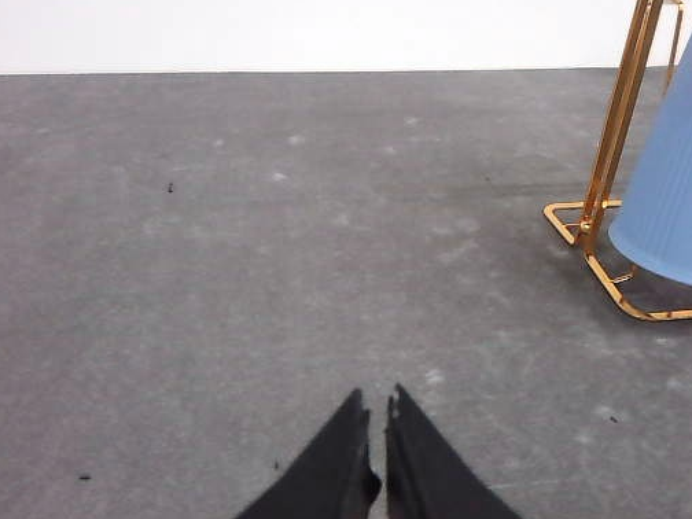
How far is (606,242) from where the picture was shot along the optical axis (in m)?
0.393

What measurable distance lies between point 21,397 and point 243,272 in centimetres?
12.8

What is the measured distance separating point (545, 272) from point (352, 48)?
415mm

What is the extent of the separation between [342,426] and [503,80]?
64.5cm

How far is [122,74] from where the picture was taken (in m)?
0.676

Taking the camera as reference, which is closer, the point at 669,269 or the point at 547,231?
the point at 669,269

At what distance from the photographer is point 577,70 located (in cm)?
72.0

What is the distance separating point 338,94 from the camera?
637mm

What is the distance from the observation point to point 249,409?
27.5 cm

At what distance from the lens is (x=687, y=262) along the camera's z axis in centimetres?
28.2

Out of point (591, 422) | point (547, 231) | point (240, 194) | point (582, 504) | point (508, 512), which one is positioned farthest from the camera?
point (240, 194)

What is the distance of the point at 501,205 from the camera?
1.432ft

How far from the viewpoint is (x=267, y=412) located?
0.899 ft

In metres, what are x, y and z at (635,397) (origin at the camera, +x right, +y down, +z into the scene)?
(0.132, 0.063, 0.281)

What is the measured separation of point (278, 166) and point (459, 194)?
0.467ft

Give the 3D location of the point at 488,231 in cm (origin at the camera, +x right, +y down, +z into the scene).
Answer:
(9.4, -1.9, 40.6)

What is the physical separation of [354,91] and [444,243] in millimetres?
303

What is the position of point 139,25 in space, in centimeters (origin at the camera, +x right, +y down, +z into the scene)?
(-21.1, -24.0, 65.4)

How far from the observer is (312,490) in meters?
0.086

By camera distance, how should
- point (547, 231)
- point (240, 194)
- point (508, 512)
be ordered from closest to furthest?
point (508, 512), point (547, 231), point (240, 194)

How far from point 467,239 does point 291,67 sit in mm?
380

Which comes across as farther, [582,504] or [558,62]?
[558,62]

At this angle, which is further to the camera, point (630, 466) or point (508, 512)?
point (630, 466)
